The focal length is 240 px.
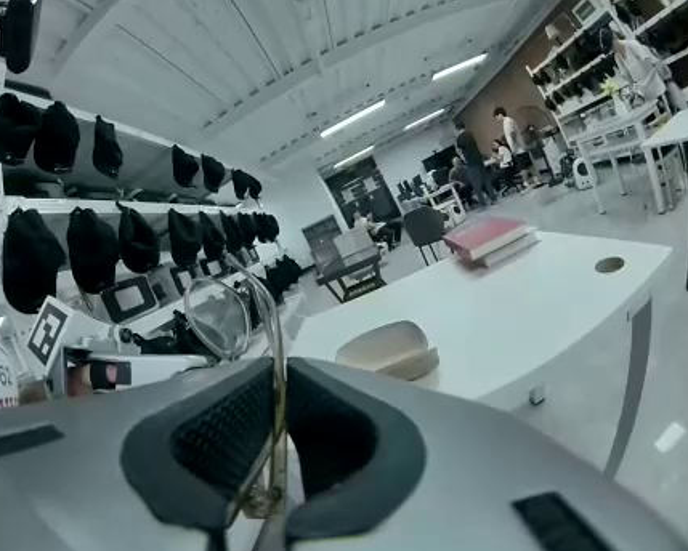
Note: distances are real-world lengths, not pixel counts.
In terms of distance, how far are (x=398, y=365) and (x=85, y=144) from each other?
4.019 feet

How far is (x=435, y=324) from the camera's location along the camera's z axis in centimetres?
52.4

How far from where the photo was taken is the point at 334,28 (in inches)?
70.85

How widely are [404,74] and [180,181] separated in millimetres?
4478

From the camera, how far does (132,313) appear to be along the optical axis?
67.4cm

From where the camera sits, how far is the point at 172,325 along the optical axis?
70.2 cm

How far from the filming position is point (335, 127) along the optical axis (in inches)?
142.22

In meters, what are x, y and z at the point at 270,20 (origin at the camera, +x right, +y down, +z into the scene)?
(-0.508, -2.201, 1.328)

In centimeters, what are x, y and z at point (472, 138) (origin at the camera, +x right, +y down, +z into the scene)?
(258.6, -248.0, 410.7)

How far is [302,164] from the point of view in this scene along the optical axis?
4252 millimetres

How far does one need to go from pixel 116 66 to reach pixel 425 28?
375.5 centimetres

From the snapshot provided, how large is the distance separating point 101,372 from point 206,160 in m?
1.491

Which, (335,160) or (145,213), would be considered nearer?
(145,213)

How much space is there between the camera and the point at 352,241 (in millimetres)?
3043

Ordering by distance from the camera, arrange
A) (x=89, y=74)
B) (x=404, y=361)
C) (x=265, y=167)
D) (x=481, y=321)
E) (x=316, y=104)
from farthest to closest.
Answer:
1. (x=265, y=167)
2. (x=316, y=104)
3. (x=89, y=74)
4. (x=481, y=321)
5. (x=404, y=361)

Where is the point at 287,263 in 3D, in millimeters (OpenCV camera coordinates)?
(-459, -93, 1963)

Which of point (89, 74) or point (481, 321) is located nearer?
point (481, 321)

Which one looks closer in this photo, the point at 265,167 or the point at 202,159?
the point at 202,159

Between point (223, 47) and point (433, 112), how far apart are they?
429.6 centimetres

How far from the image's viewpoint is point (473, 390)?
31.6cm

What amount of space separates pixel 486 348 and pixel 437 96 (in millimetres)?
5521

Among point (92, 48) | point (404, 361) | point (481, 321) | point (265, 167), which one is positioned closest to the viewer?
point (404, 361)

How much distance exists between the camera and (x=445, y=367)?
15.19 inches
